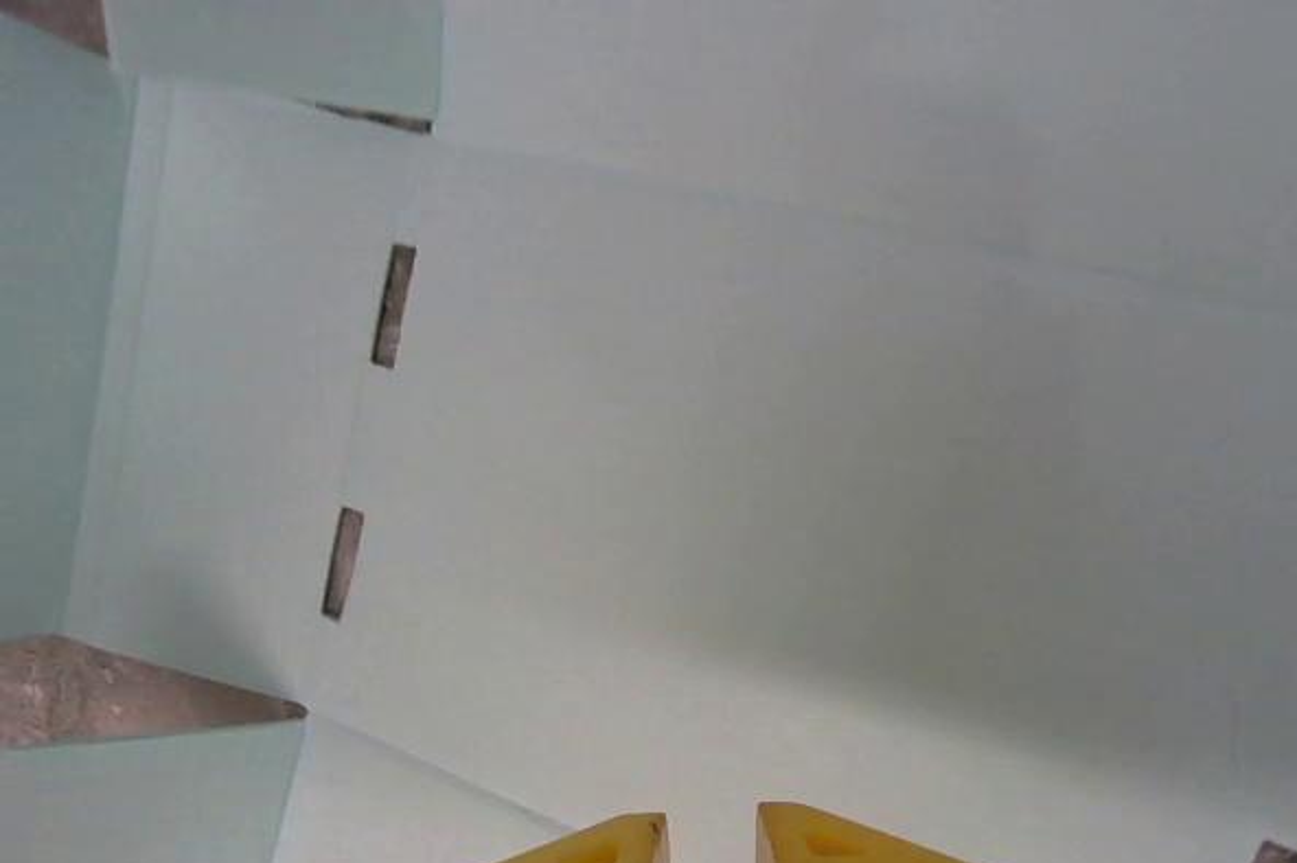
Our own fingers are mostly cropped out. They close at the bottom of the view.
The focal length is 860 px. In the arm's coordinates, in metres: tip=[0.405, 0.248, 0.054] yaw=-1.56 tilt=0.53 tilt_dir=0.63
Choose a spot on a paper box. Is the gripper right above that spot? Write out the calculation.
Paper box: pixel (877, 439)
Where the gripper would land: (790, 759)
Gap right in the image ≈ 0.015 m
Gap up in the image ≈ 0.047 m
Image right, in the arm's axes = (cos(yaw), sin(yaw)) = (cos(-1.56), sin(-1.56)) = (0.011, -1.000)
Image up, in the arm's axes = (-sin(yaw), cos(yaw)) = (1.000, 0.011)
Move = gap right * image right + gap up * image up = 0.015 * (0.011, -1.000) + 0.047 * (1.000, 0.011) = (0.047, -0.014) m
Target = tip + move = (0.405, 0.248) + (0.047, -0.014) = (0.452, 0.234) m
Distance to move = sqrt(0.047^2 + (-0.014)^2) = 0.049 m
Lined up (within 0.02 m)? 0.049 >= 0.02, so no
